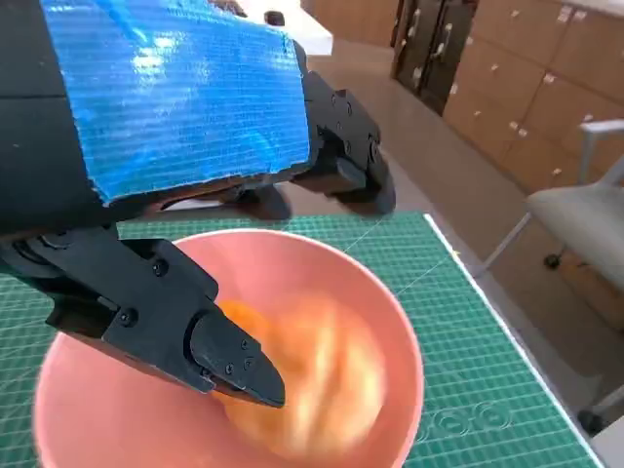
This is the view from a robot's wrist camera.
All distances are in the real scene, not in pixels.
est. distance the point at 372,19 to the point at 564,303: 10.4 feet
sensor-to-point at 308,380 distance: 0.7 feet
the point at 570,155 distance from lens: 5.9 feet
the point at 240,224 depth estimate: 1.4 feet
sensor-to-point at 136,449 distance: 0.7 feet
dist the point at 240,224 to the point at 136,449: 0.9 feet
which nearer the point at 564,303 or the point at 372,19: The point at 564,303
